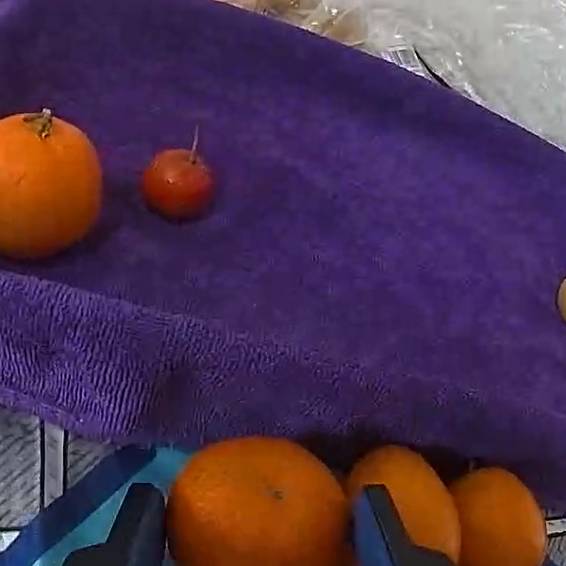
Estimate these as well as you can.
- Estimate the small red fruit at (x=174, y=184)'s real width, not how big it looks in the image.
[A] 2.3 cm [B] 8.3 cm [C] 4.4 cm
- A
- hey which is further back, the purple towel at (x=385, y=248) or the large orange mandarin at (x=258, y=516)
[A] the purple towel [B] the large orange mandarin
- A
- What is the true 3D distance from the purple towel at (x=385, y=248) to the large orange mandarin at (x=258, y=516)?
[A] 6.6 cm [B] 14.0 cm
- B
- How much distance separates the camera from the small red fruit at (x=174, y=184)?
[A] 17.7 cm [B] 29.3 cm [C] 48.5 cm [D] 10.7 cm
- A
